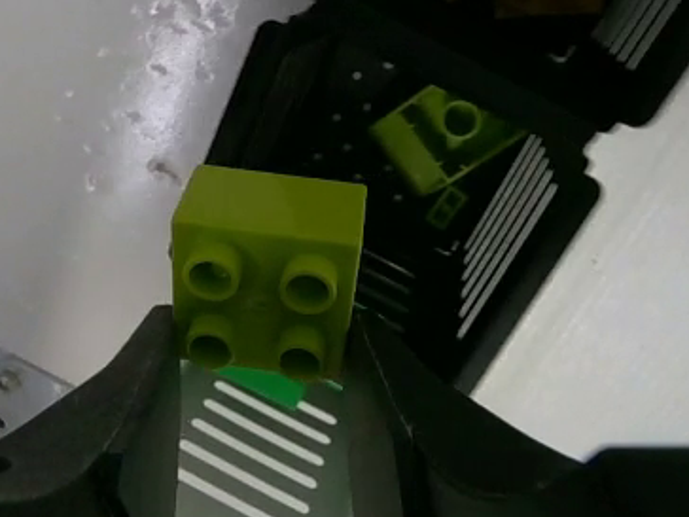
**Question:** To make the yellow-green brick located at 269,269 bump the yellow-green lego located at 445,133 by a sideways shove, should the shove go rightward or leftward, as the camera sees it?
**Answer:** Rightward

**Question:** Cropping steadily from the left border, which object starts losing pixels first: the yellow-green lego located at 445,133 or the yellow-green brick located at 269,269?
**Answer:** The yellow-green brick

**Question:** Calling sorted(objects, key=lambda o: o.y) on pixel coordinates with y pointing down, which is first, the yellow-green lego located at 445,133 or the yellow-green brick located at 269,269?
**Answer:** The yellow-green lego

**Question:** A caption banner slides in from one edge of the photo. From which edge, bottom or top, must it come to cover the yellow-green lego located at 445,133 before the yellow-green brick located at 269,269?
**Answer:** Top

